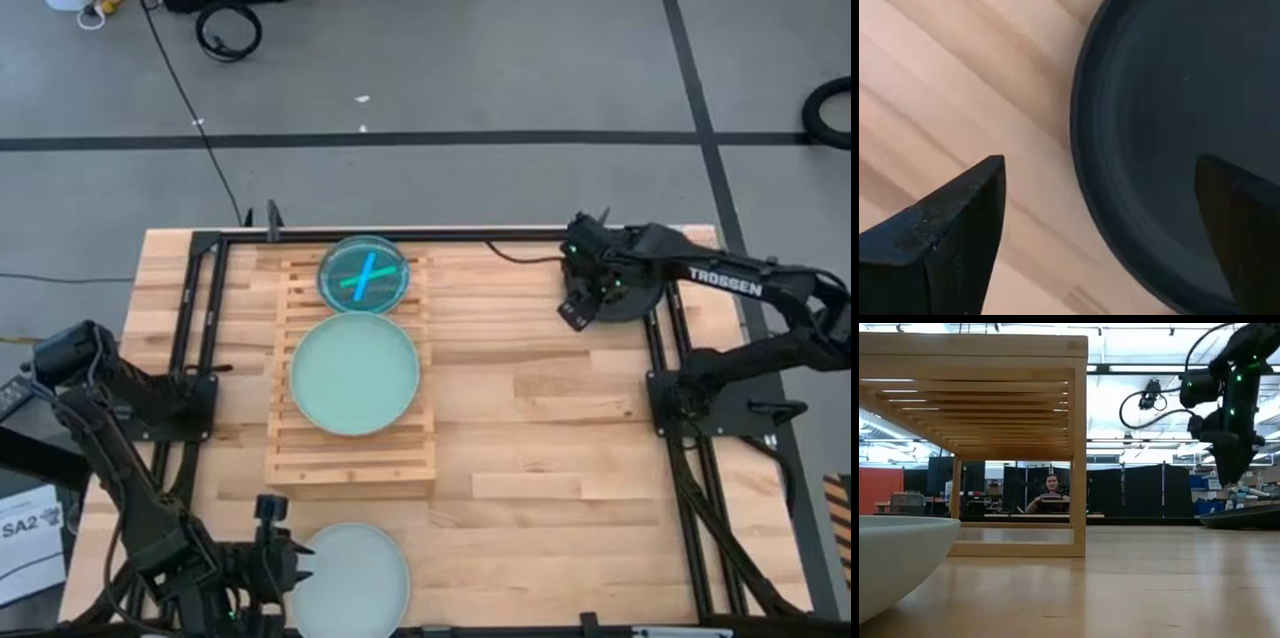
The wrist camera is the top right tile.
Where along the depth axis is the dark plate at column 1269, row 98, counting from the camera? Use a full sentence.
The distance from the camera to the dark plate at column 1269, row 98 is 206 millimeters.
is the dark plate at column 1269, row 98 left of the jaws
no
